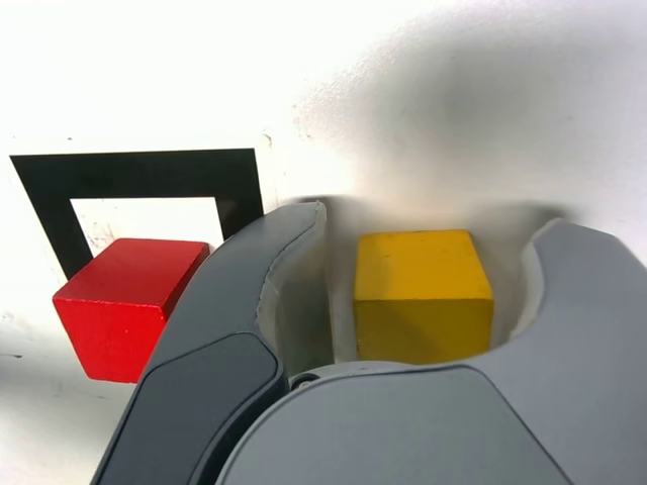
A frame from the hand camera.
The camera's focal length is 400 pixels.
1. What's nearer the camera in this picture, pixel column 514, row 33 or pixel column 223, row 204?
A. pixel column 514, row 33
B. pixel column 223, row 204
A. pixel column 514, row 33
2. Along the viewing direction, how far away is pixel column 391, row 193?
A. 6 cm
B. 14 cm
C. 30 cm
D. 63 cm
B. 14 cm
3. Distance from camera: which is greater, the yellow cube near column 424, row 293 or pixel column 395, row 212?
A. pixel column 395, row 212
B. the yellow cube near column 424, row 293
A. pixel column 395, row 212
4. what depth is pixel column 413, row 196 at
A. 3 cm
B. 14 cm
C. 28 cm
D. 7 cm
B. 14 cm
